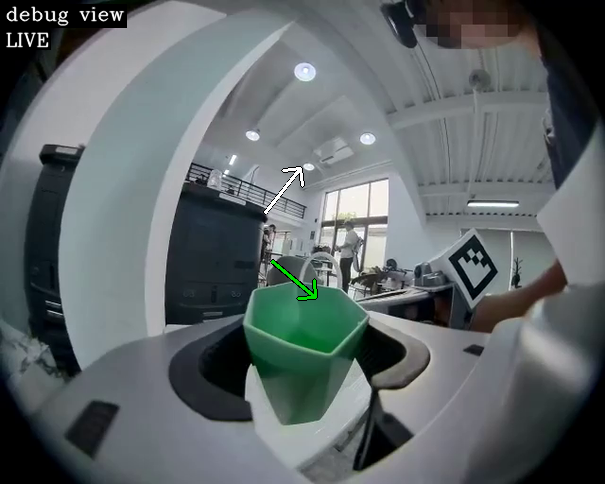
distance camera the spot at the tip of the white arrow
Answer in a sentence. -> Its depth is about 21.0 feet.
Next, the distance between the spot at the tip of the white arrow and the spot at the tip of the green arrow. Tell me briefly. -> Around 23.8 feet, point to point.
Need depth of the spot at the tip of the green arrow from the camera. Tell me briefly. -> 0.4 feet from the camera.
